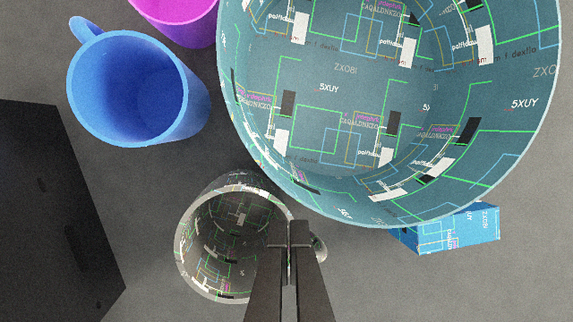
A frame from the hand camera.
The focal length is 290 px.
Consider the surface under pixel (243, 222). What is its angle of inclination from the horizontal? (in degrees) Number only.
0

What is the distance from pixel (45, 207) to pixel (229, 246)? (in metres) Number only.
0.151

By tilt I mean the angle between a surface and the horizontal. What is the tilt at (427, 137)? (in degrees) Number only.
77

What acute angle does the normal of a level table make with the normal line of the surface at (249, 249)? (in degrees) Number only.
86

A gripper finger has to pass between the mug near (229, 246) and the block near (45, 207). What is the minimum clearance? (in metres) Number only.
0.098

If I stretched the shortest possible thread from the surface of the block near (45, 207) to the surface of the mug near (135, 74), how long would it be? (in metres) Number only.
0.068

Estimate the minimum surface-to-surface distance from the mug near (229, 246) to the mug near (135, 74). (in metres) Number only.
0.045

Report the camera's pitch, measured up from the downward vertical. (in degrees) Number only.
10

